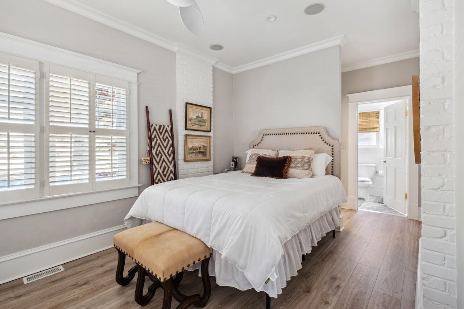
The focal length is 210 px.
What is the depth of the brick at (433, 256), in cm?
123.5
